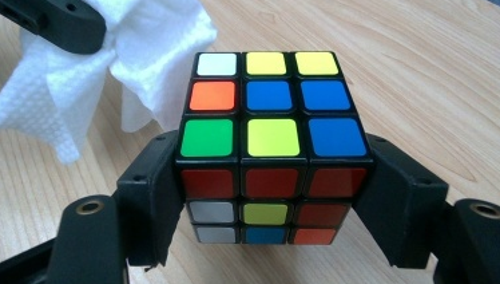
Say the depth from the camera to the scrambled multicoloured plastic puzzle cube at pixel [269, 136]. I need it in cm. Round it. 7
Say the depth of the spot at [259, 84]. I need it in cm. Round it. 9
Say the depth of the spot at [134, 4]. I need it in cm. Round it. 10
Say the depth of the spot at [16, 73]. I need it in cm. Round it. 11
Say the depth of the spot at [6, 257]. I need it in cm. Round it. 14
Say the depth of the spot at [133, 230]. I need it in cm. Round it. 6
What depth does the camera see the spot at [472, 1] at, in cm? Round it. 29
